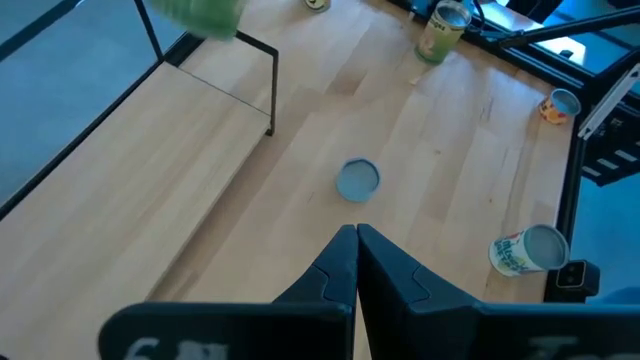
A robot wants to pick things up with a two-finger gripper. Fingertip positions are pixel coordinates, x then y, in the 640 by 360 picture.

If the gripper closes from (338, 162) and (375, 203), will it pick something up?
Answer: Yes

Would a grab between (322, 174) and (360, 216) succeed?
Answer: No

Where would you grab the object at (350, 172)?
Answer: [[334, 168], [378, 197]]

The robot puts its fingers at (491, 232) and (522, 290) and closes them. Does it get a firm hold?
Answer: No

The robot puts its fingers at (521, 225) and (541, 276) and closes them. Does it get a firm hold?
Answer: Yes

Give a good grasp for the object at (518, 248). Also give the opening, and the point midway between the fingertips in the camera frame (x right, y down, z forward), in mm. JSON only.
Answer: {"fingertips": [[518, 223], [544, 279]], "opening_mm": 85, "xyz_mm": [309, 100, 477]}

